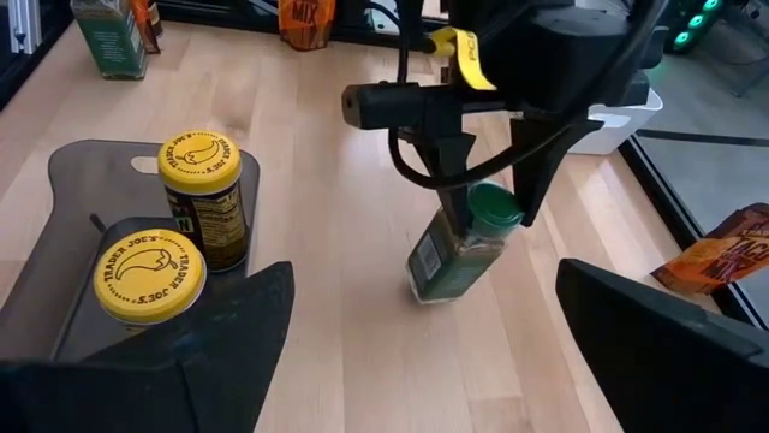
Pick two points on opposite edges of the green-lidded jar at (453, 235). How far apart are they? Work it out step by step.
True size ≈ 5.2 cm
Opposite edges: (434, 218), (487, 267)
Apparent size = √((487 − 434)² + (267 − 218)²) = 72 px
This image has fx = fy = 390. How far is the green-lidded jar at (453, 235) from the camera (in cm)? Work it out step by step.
Distance from the camera = focal length × true size / apparent size = 390 × 5.2 / 72 = 28.2 cm
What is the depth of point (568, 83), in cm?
16.8
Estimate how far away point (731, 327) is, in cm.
6.9
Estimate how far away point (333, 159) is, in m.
0.420
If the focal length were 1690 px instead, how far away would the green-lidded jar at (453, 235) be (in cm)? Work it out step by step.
Distance from the camera = focal length × true size / apparent size = 1690 × 5.2 / 72 = 122.1 cm
